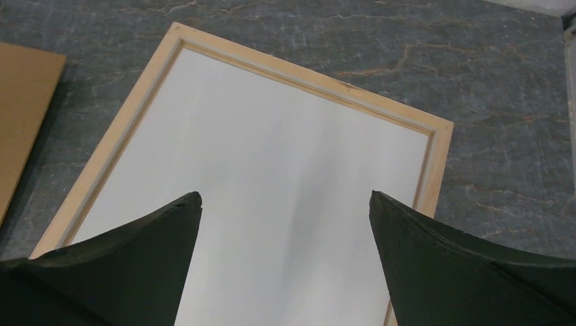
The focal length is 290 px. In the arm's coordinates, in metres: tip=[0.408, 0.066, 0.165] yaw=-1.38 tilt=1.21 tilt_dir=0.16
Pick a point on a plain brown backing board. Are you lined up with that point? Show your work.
Plain brown backing board: at (30, 66)
Spot straight below the gripper: (275, 229)
Error right in the image ~ -0.256 m
Error up in the image ~ 0.162 m
Image right, in the arm's axes = (cos(yaw), sin(yaw)) = (cos(-1.38), sin(-1.38)) = (0.190, -0.982)
Image up, in the arm's axes = (-sin(yaw), cos(yaw)) = (0.982, 0.190)
Move = error right * image right + error up * image up = -0.256 * (0.190, -0.982) + 0.162 * (0.982, 0.190) = (0.110, 0.282) m
Target = tip + move = (0.408, 0.066) + (0.110, 0.282) = (0.518, 0.348) m
Distance to move = sqrt(0.110**2 + 0.282**2) = 0.303 m
Lined up (within 0.02 m)? 0.303 >= 0.02, so no
